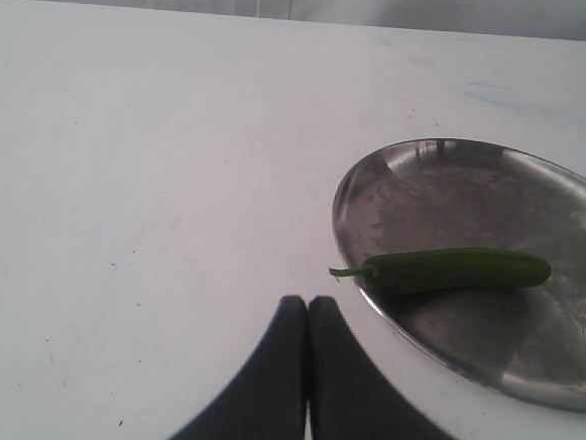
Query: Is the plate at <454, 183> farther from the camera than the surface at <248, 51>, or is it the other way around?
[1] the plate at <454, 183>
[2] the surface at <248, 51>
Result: 2
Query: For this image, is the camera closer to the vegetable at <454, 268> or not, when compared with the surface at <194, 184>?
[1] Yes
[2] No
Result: 1
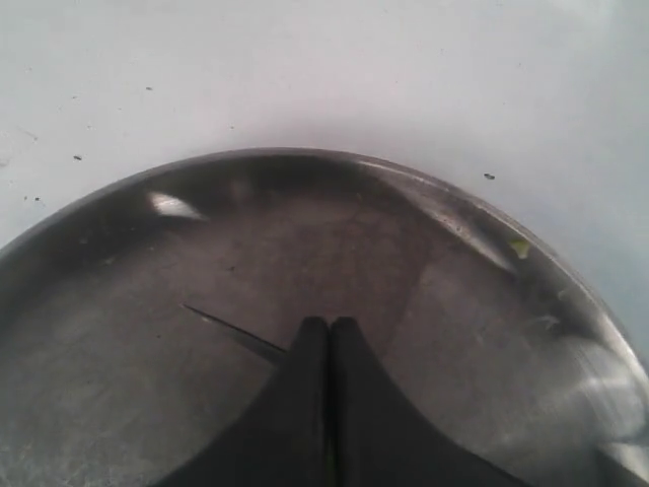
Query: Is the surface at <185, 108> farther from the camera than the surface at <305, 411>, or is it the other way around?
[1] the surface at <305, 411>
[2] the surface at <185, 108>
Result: 2
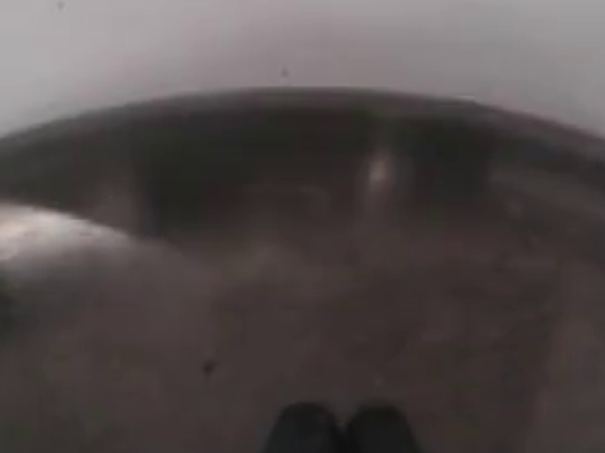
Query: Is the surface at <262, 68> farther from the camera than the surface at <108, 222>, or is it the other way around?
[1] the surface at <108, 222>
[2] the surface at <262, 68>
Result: 2
